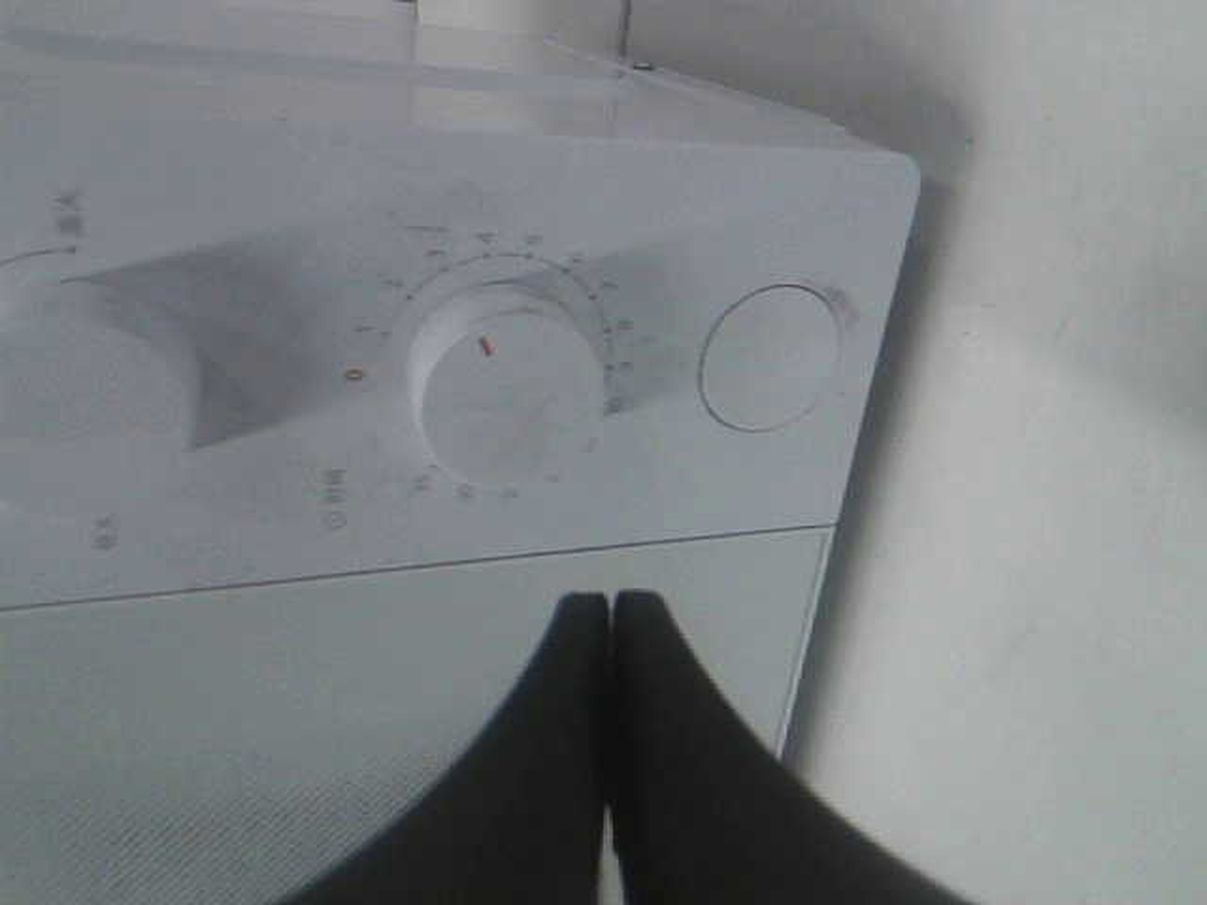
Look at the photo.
Determine the physical width of the round button. [cm] Tell me briefly.
=> Approximately 3.5 centimeters.
Distance of the round button from the lens? [cm] Tell me briefly.
=> Close to 21.2 centimeters.
